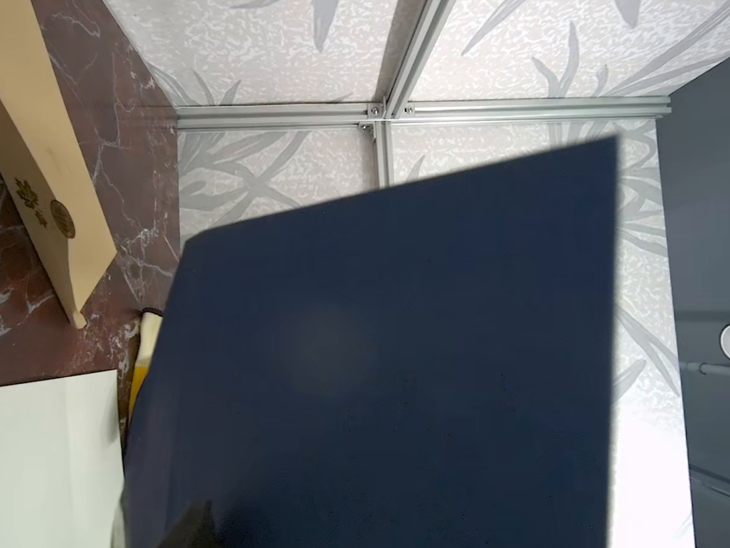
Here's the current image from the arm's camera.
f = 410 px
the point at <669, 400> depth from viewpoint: 84.6 cm
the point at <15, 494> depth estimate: 25.4 cm
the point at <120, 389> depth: 42.1 cm
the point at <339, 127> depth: 80.7 cm
